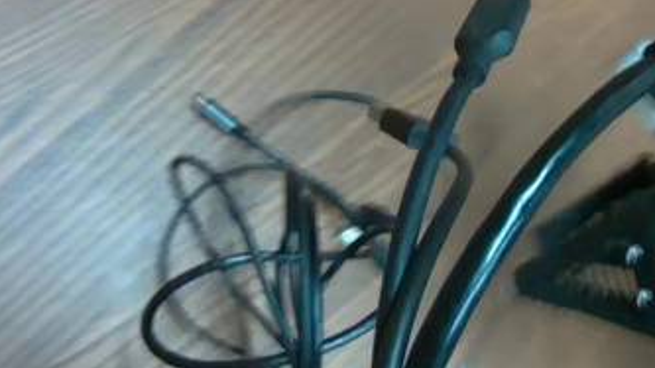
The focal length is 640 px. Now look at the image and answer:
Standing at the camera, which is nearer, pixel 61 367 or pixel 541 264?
pixel 541 264

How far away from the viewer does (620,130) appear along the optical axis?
20.35 inches

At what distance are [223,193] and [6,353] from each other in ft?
0.453

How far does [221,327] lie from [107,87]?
0.153 m

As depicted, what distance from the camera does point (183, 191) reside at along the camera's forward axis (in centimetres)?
38.9

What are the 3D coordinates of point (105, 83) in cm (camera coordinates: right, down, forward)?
(-12.7, -5.8, 38.7)

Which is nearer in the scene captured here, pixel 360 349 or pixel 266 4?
pixel 360 349

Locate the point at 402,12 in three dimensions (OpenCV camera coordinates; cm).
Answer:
(5.5, -12.5, 46.5)

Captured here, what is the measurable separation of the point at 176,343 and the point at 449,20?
297mm

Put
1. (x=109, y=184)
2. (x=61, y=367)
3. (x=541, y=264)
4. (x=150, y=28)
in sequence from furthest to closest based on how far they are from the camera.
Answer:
(x=150, y=28), (x=109, y=184), (x=61, y=367), (x=541, y=264)

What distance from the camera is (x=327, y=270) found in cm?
40.5

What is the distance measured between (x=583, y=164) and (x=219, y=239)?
293 mm

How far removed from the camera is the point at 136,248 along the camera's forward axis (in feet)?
1.227

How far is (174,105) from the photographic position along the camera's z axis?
39.7cm

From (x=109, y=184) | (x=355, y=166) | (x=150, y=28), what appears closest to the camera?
(x=109, y=184)

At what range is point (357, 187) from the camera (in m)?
0.426

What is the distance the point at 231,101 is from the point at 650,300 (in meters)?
0.267

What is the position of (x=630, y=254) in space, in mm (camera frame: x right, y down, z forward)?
(133, 31, 267)

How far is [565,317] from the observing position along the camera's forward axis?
46.1 cm

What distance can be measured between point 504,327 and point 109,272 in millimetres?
261

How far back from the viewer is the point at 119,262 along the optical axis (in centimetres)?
36.9

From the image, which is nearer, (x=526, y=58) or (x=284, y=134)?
(x=284, y=134)

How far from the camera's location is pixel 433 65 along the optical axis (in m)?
0.466
